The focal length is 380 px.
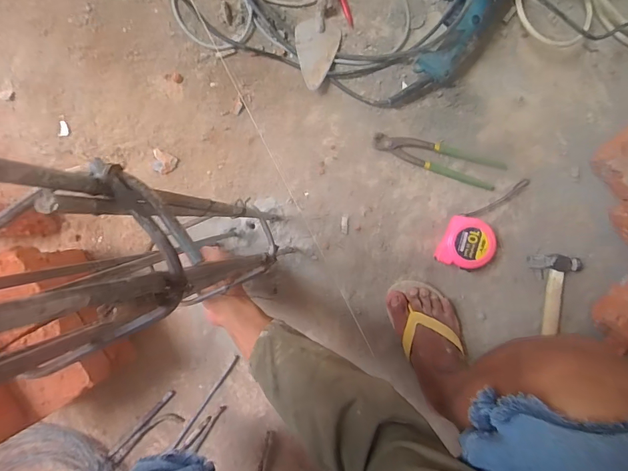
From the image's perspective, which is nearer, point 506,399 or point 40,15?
point 506,399

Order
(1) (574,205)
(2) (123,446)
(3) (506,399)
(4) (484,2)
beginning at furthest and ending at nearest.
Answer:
(2) (123,446) → (1) (574,205) → (4) (484,2) → (3) (506,399)

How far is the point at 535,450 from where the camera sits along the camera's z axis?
0.748 feet

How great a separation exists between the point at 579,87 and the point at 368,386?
61.1 cm

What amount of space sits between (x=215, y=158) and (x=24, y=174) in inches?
20.30

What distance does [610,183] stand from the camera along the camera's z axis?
593 mm

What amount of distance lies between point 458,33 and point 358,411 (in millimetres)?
562

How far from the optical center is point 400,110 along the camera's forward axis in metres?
0.63

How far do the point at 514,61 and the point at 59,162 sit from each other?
0.79m

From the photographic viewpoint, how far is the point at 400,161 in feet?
2.05

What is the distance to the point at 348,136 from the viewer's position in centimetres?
62.3

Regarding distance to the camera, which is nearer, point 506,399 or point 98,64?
point 506,399

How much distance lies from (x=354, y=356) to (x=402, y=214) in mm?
264

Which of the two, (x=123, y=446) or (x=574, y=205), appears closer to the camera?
(x=574, y=205)

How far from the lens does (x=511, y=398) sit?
252 millimetres

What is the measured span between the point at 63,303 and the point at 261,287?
1.746 ft

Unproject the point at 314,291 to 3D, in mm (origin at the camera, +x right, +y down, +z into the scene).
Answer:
(2, 98, 656)

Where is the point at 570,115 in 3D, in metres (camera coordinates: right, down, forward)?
(0.437, -0.204, 0.600)

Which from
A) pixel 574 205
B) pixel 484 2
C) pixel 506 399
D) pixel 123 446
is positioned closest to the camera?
pixel 506 399

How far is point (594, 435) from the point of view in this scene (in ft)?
0.66

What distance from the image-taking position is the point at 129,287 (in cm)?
17.1

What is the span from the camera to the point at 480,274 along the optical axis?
0.65 metres

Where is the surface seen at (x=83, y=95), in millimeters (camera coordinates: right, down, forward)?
(-375, -230, 658)
